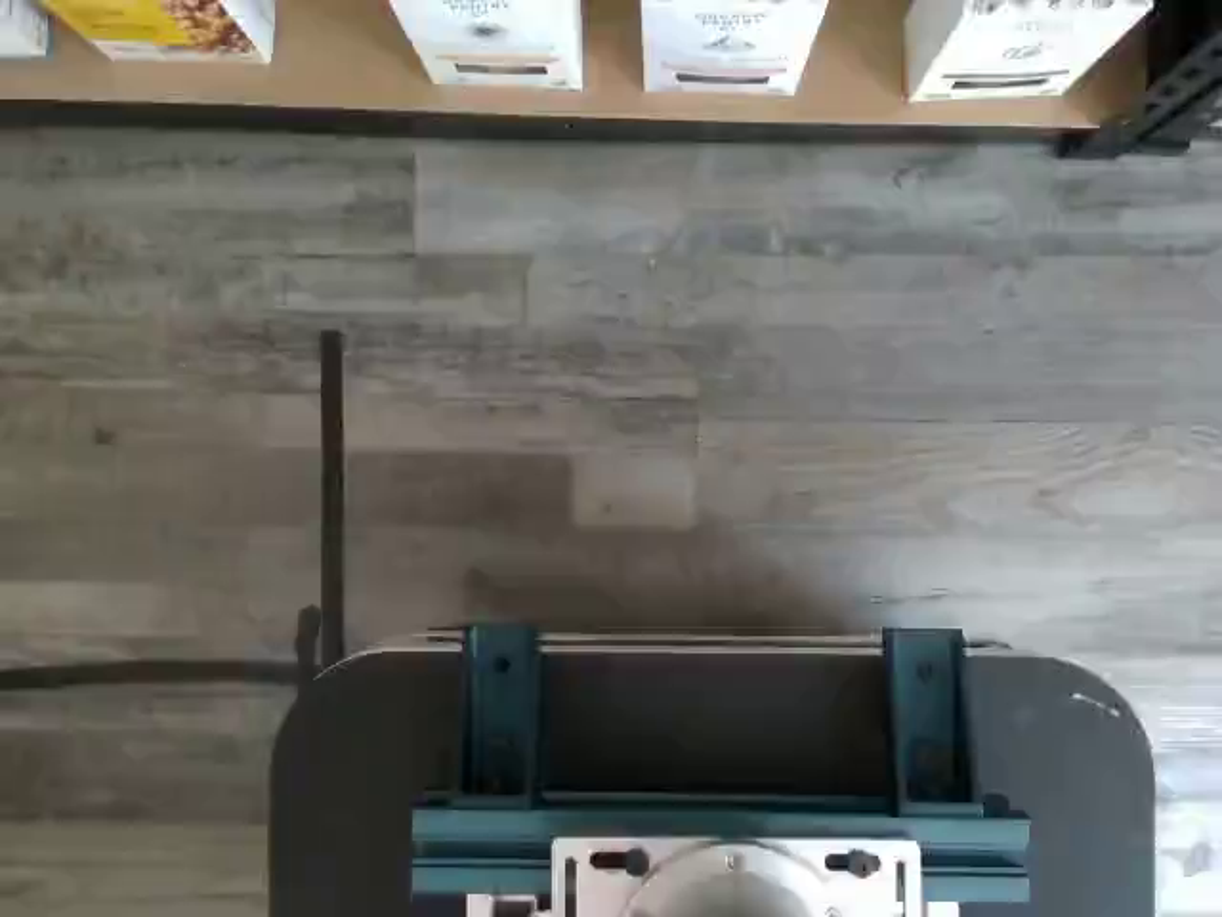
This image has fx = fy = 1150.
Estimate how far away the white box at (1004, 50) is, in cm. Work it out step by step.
Real size ≈ 14.8 cm
Edge pixels: (905, 50), (1106, 50)
Apparent size = 1106 - 905 = 201 px
Distance from the camera = focal length · real size / apparent size = 1150 · 14.8 / 201 = 84.7 cm
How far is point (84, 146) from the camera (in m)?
1.008
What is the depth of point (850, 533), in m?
0.991
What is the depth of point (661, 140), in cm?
99.0
